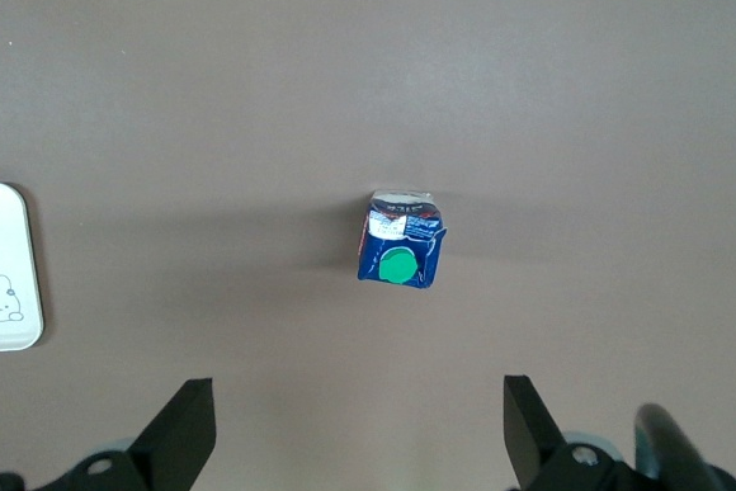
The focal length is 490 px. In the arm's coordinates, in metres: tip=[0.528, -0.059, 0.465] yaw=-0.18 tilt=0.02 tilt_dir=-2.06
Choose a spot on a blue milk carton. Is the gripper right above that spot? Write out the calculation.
Blue milk carton: pixel (404, 229)
Spot straight below the gripper: (377, 235)
Error right in the picture ≈ 0.024 m
Error up in the picture ≈ 0.004 m
Picture right, in the arm's axes = (cos(yaw), sin(yaw)) = (cos(-0.18), sin(-0.18)) = (0.984, -0.179)
Picture up, in the arm's axes = (-sin(yaw), cos(yaw)) = (0.179, 0.984)
Move = error right × picture right + error up × picture up = 0.024 × (0.984, -0.179) + 0.004 × (0.179, 0.984) = (0.024, 0.000) m
Target = tip + move = (0.528, -0.059) + (0.024, 0.000) = (0.552, -0.059) m
Length of the move = √(0.024² + 0.000²) = 0.024 m
Lined up (within 0.02 m)? 0.024 ≥ 0.02, so no
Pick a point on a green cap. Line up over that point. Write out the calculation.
Green cap: pixel (397, 261)
Spot straight below the gripper: (377, 235)
Error right in the picture ≈ 0.018 m
Error up in the picture ≈ -0.024 m
Picture right, in the arm's axes = (cos(yaw), sin(yaw)) = (cos(-0.18), sin(-0.18)) = (0.984, -0.179)
Picture up, in the arm's axes = (-sin(yaw), cos(yaw)) = (0.179, 0.984)
Move = error right × picture right + error up × picture up = 0.018 × (0.984, -0.179) + (-0.024) × (0.179, 0.984) = (0.013, -0.027) m
Target = tip + move = (0.528, -0.059) + (0.013, -0.027) = (0.541, -0.086) m
Length of the move = √(0.013² + (-0.027)²) = 0.030 m
Lined up already (within 0.02 m)? 0.030 ≥ 0.02, so no
